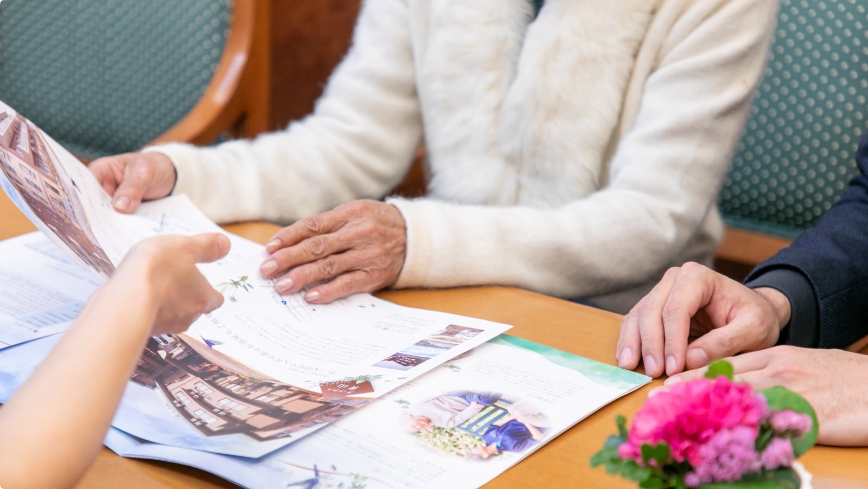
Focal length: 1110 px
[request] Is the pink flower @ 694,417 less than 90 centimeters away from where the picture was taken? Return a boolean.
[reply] True
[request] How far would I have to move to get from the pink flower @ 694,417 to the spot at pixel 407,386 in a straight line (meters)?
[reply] Looks like 0.361 meters.
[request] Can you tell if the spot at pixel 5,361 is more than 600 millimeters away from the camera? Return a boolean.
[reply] True
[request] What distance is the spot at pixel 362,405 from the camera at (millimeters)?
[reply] About 955 millimeters.
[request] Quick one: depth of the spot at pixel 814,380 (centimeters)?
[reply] That's 95.1 centimeters.
